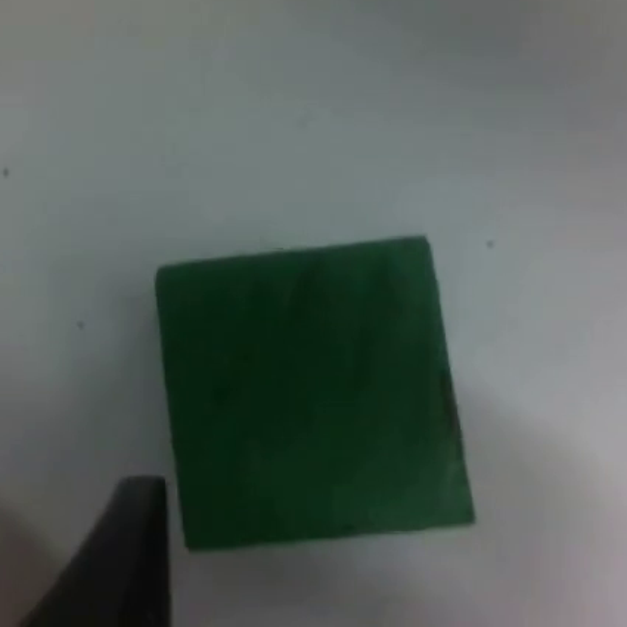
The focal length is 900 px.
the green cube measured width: 1.9 in.
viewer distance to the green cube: 6.0 in.
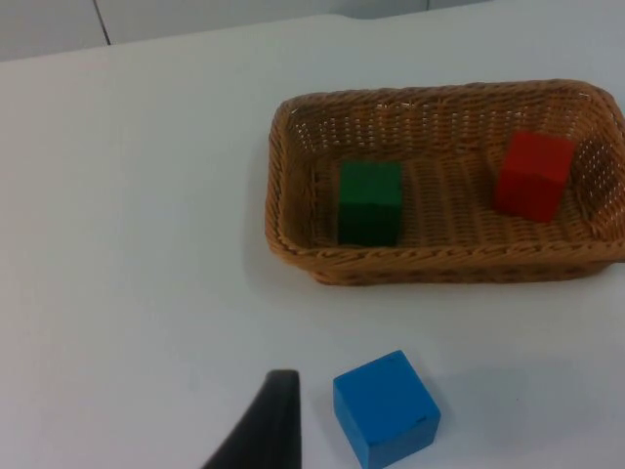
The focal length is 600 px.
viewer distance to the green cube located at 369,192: 18.2 in.
